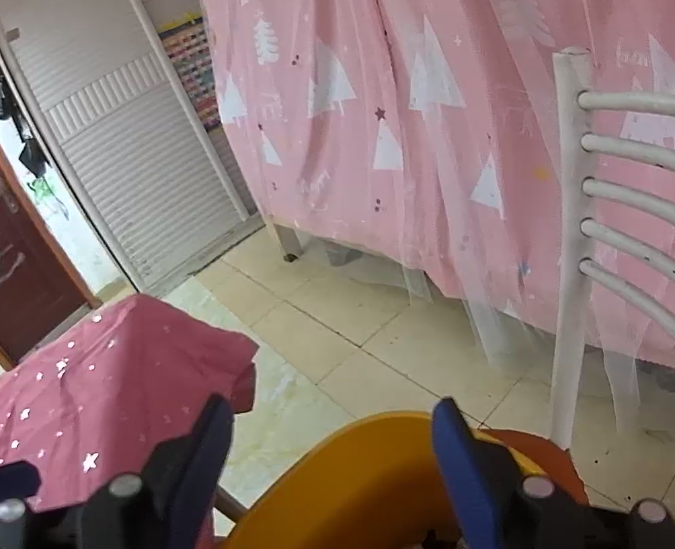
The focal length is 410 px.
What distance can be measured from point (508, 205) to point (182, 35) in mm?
2012

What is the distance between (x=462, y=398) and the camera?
3.352 ft

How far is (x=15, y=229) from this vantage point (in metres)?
2.091

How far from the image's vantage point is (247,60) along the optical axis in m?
1.334

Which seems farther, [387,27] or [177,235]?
[177,235]

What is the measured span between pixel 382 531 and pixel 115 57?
2.263 m

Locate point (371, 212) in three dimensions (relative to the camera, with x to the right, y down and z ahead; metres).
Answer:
(0.100, -0.182, 1.215)

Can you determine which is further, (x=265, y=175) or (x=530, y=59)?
(x=265, y=175)

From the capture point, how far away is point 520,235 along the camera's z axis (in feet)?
2.637

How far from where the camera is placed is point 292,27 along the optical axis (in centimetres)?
108.8

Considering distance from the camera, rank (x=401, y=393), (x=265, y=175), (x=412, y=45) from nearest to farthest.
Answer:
(x=412, y=45) → (x=401, y=393) → (x=265, y=175)

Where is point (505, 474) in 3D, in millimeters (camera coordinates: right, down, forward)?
(37, 43, 78)

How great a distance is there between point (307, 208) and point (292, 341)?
0.476 meters

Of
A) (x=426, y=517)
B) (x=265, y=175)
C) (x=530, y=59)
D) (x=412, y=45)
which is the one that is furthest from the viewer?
(x=265, y=175)

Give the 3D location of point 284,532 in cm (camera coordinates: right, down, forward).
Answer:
(-4.3, 20.8, 28.7)

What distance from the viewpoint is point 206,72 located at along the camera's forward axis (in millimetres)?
2045

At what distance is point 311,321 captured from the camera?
1529mm

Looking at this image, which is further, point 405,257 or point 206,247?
point 206,247

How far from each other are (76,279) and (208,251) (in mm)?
1031

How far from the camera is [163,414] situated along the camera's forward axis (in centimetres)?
28.5

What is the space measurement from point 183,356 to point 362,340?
1.010 metres

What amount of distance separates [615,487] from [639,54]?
865 millimetres

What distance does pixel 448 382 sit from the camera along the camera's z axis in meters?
1.085
